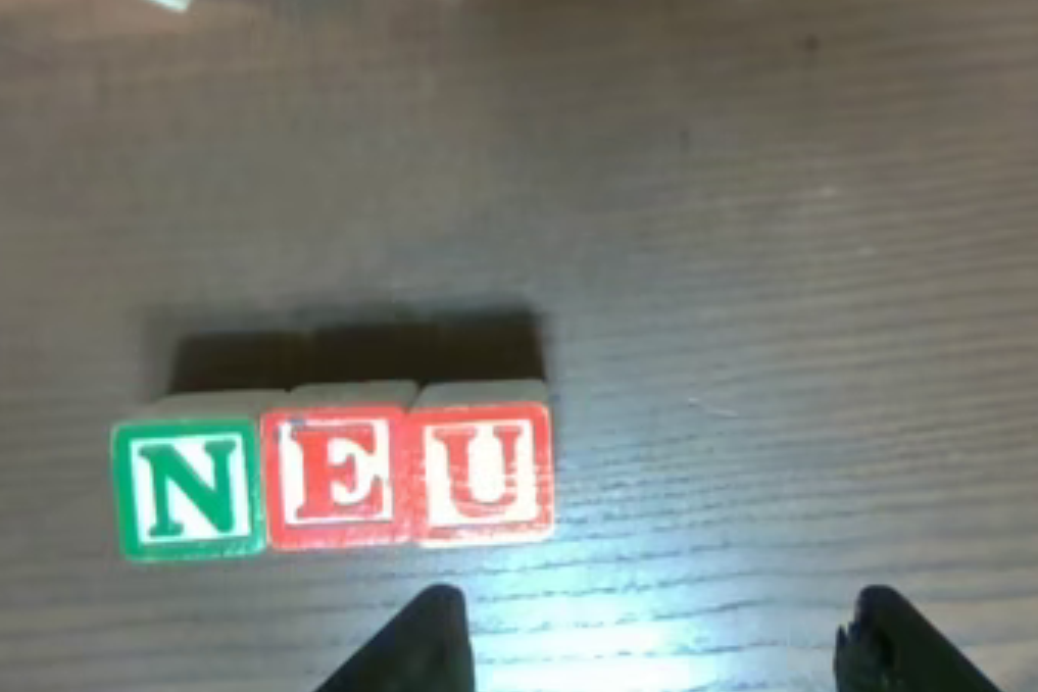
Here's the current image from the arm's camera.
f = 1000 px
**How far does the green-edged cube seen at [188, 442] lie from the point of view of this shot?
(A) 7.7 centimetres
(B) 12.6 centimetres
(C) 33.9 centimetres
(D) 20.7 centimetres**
(D) 20.7 centimetres

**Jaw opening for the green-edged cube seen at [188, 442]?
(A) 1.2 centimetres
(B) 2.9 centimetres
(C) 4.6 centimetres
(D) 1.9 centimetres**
(B) 2.9 centimetres

